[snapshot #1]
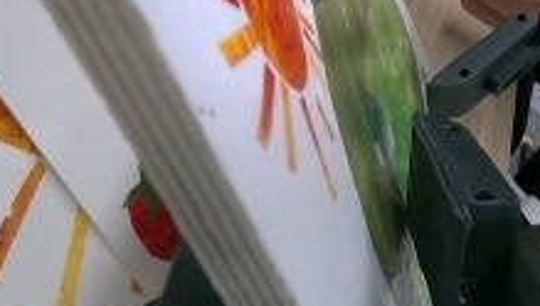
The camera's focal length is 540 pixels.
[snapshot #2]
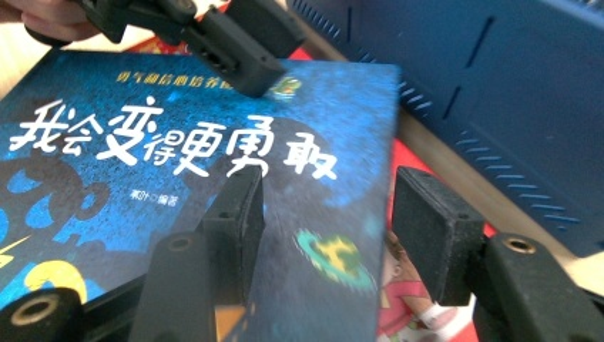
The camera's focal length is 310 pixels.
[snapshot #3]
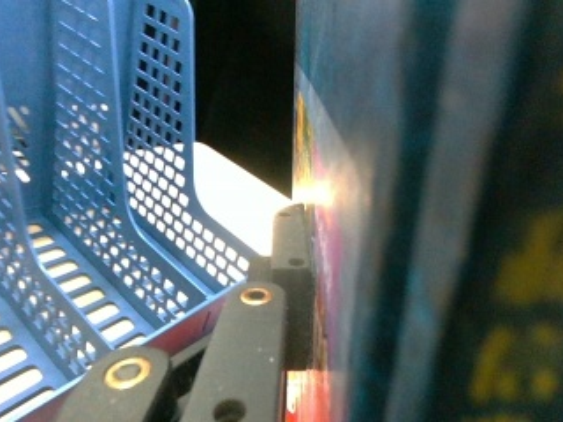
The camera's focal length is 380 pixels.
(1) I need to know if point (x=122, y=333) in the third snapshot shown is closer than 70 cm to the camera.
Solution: Yes.
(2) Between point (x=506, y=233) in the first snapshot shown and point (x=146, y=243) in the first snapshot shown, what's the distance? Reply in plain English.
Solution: Going straight from point (x=506, y=233) in the first snapshot shown to point (x=146, y=243) in the first snapshot shown covers 10.6 cm.
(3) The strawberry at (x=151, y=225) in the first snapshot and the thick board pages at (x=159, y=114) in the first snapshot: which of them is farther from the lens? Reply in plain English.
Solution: Of the strawberry at (x=151, y=225) in the first snapshot and the thick board pages at (x=159, y=114) in the first snapshot, the more remote from the camera is the strawberry.
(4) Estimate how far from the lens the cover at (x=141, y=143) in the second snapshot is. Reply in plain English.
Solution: In camera coordinates, the cover at (x=141, y=143) in the second snapshot has a depth of 13.3 cm.
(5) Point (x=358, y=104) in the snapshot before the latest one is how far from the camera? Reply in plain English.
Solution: The camera sees point (x=358, y=104) in the snapshot before the latest one at a depth of 13.5 cm.
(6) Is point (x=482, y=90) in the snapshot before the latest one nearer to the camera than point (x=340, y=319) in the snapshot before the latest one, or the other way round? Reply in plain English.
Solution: Of point (x=340, y=319) in the snapshot before the latest one and point (x=482, y=90) in the snapshot before the latest one, the one in front from the camera's view is point (x=340, y=319) in the snapshot before the latest one.
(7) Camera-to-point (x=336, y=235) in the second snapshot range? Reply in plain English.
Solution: The range from the camera to point (x=336, y=235) in the second snapshot is 9.3 cm.
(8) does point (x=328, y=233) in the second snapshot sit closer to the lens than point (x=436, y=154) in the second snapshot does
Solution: Yes.
